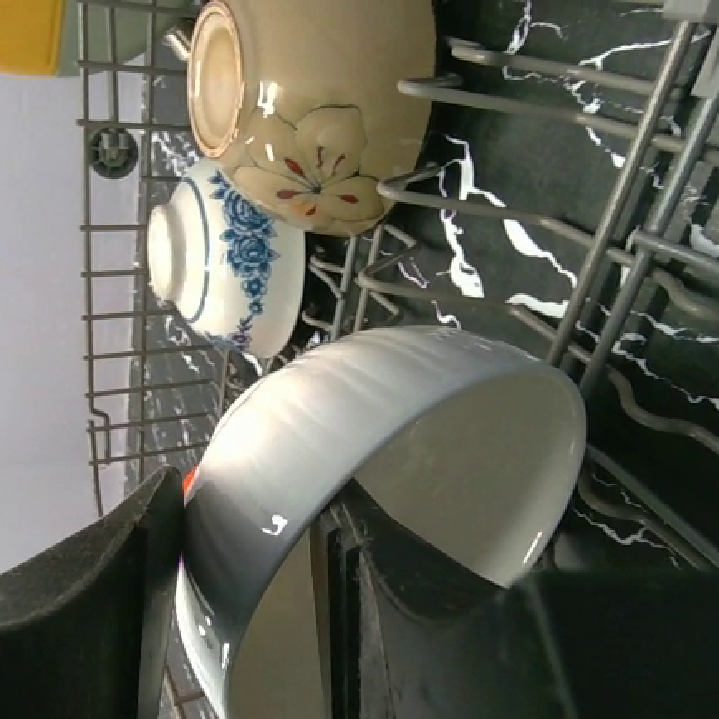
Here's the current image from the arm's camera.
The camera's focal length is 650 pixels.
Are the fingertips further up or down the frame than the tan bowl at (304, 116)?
Down
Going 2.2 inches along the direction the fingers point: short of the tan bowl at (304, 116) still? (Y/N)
Y
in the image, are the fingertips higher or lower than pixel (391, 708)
Higher
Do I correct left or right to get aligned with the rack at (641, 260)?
Right
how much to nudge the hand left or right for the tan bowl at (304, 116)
Right: 0.6 inches
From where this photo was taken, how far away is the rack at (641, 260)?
6.4 inches
